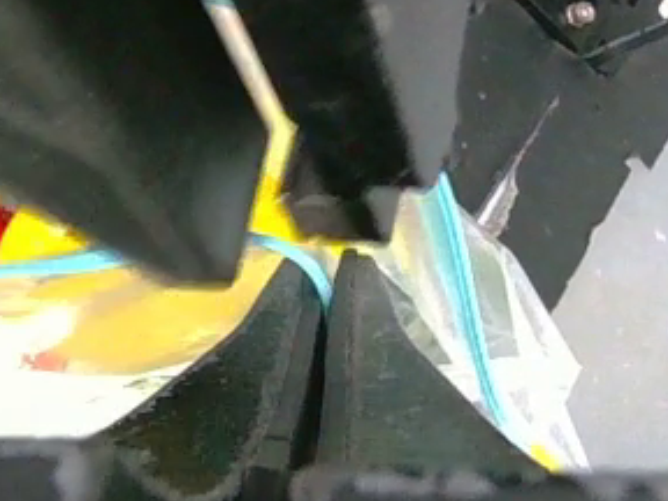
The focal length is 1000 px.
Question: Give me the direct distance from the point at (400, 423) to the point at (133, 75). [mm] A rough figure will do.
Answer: 36 mm

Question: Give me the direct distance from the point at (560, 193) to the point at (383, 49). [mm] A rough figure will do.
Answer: 383 mm

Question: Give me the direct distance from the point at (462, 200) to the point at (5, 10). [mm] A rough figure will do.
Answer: 361 mm

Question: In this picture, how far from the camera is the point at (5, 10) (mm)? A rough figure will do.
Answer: 71 mm

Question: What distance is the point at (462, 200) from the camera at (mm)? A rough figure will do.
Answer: 423 mm

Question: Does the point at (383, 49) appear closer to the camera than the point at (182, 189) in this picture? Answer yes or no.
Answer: Yes

